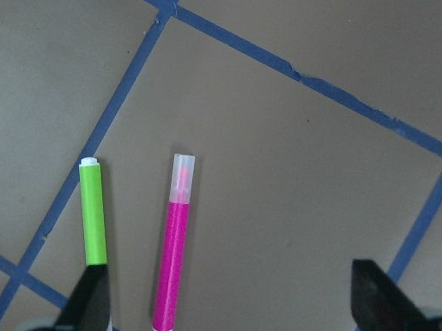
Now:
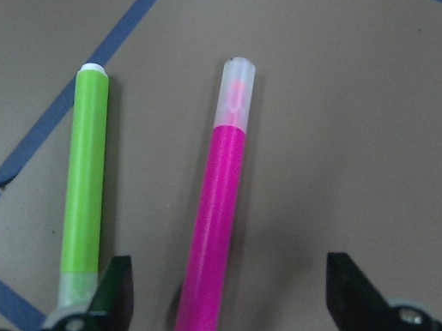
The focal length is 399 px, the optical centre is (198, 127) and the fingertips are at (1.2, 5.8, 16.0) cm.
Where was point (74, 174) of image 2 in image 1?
[87, 234]
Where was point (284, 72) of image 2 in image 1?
[215, 155]
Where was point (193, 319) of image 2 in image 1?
[163, 314]
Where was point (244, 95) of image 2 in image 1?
[187, 179]
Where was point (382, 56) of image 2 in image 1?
[280, 141]
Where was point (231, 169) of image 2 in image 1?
[180, 229]
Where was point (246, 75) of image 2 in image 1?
[188, 164]
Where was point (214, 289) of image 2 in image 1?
[174, 298]
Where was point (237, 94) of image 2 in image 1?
[182, 180]
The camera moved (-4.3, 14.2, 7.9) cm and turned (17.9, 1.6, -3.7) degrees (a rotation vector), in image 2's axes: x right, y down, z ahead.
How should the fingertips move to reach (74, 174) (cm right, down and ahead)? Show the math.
Same point in image 1: (87, 234)
Lens distortion: small
Without the rotation = (87, 234) rotated by (-17.9, -1.6, 3.7) degrees = (45, 377)
Disparity in y = 377 − 174 = 203 px
Pixels from centre = 377 − 127 = 250 px
Depth = (focal length × move down − pixels from centre × move ahead) ÷ disparity = (399 × 14.2 − 250 × 7.9) ÷ 203 = (5665.8 − 1975) ÷ 203 = 3690.8 ÷ 203 = 18.2 cm
Right of the camera = (x − centre x) × depth ÷ focal length = (74 − 198) × 18.2 ÷ 399 = -5.7 cm
Down from the camera = (y − centre y) × depth ÷ focal length = (174 − 127) × 18.2 ÷ 399 = 2.1 cm
Offset = (right, down, depth) − fingertips = (-5.7, 2.1, 18.2) − (1.2, 5.8, 16.0) = (-6.9, -3.7, 2.2) cm
Would closing now pinch that exact spot? no
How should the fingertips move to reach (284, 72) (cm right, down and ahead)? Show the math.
Same point in image 1: (215, 155)
Lens distortion: small
Without the rotation = (215, 155) rotated by (-17.9, -1.6, 3.7) degrees = (198, 288)
Disparity in y = 288 − 72 = 216 px
Pixels from centre = 288 − 127 = 161 px
Depth = (focal length × move down − pixels from centre × move ahead) ÷ disparity = (399 × 14.2 − 161 × 7.9) ÷ 216 = (5665.8 − 1271.9) ÷ 216 = 4393.9 ÷ 216 = 20.3 cm
Right of the camera = (x − centre x) × depth ÷ focal length = (284 − 198) × 20.3 ÷ 399 = 4.4 cm
Down from the camera = (y − centre y) × depth ÷ focal length = (72 − 127) × 20.3 ÷ 399 = -2.8 cm
Offset = (right, down, depth) − fingertips = (4.4, -2.8, 20.3) − (1.2, 5.8, 16.0) = (3.2, -8.6, 4.3) cm
Would closing now pinch that exact spot? no
